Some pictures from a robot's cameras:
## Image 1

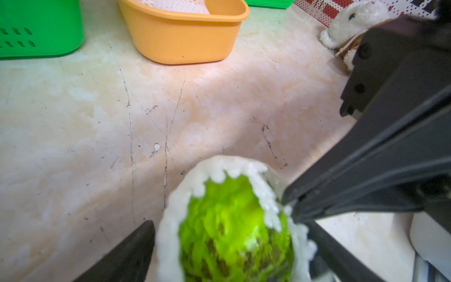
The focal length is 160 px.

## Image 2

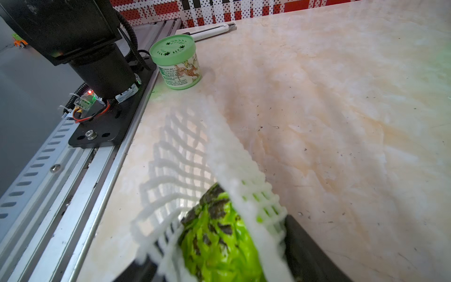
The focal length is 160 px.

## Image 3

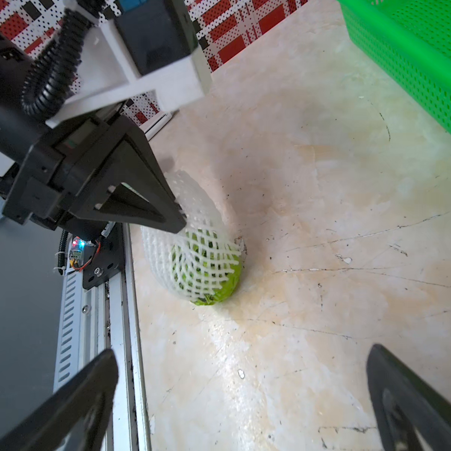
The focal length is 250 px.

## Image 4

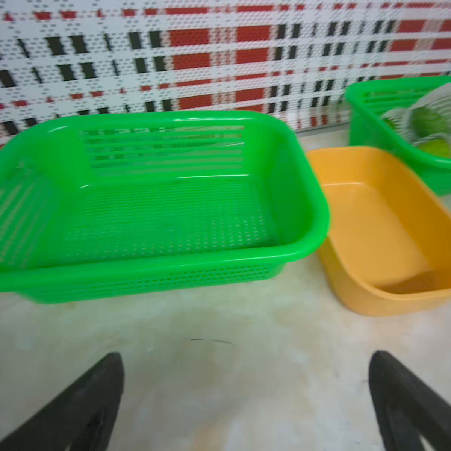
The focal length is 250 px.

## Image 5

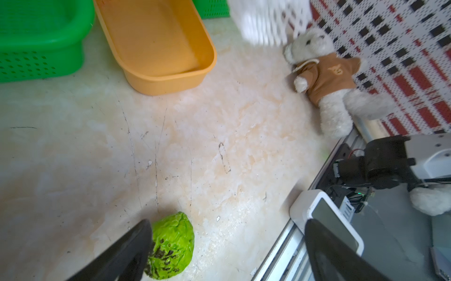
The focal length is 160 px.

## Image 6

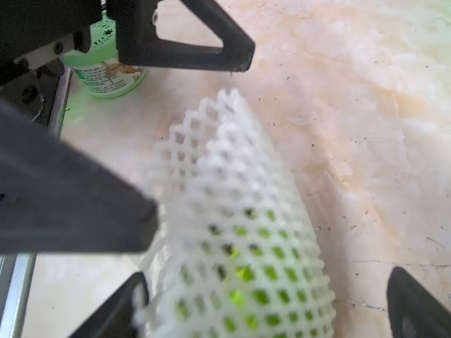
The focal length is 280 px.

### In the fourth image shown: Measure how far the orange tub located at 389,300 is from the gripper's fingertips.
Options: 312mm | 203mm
203mm

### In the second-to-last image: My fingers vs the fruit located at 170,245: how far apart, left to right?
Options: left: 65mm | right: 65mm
left: 65mm

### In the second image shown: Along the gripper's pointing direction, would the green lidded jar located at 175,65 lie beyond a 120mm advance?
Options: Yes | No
Yes

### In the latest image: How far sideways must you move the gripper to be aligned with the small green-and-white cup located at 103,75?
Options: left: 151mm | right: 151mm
left: 151mm

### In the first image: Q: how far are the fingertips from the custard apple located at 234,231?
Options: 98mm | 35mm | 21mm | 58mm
35mm

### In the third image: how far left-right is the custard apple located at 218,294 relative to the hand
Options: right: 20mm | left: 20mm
left: 20mm

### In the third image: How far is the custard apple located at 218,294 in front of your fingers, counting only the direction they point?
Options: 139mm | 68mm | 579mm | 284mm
139mm

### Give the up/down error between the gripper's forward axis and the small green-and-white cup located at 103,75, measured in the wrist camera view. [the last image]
up: 14mm

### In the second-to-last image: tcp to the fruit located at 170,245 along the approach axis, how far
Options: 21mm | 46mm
46mm

